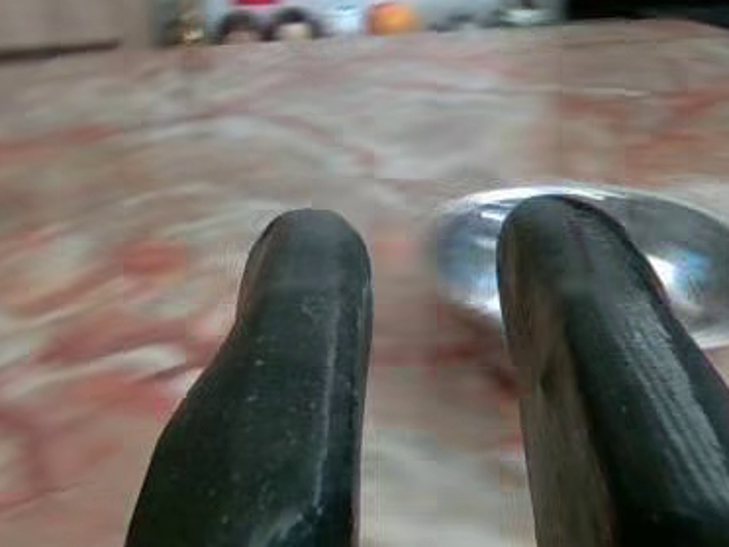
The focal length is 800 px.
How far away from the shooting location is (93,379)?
33.3 cm

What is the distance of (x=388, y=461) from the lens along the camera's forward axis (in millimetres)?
278

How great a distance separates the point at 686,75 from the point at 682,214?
0.545 meters

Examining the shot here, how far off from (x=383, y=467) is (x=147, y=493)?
0.722 ft

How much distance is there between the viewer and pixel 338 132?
25.32 inches

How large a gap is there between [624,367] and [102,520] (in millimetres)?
233

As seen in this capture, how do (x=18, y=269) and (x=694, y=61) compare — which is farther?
(x=694, y=61)

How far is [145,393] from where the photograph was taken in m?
0.323

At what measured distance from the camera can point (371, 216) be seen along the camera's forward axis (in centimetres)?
47.9

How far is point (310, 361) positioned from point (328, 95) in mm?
729

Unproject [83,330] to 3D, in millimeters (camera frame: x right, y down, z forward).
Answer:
(-127, 25, 368)

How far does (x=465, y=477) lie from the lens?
27.0 cm

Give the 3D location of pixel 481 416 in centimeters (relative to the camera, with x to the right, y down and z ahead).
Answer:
(4.3, 5.2, 29.7)

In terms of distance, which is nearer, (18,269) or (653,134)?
(18,269)

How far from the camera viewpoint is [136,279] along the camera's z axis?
41.4 cm

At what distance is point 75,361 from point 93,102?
500 mm

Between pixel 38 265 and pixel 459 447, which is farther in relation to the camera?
pixel 38 265

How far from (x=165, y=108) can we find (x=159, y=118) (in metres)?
0.035

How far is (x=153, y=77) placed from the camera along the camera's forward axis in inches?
33.27

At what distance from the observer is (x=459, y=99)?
746mm

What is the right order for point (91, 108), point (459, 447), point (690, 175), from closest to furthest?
point (459, 447) < point (690, 175) < point (91, 108)

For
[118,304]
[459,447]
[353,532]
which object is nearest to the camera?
[353,532]

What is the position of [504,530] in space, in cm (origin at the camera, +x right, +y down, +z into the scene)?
(4.3, 7.8, 24.9)
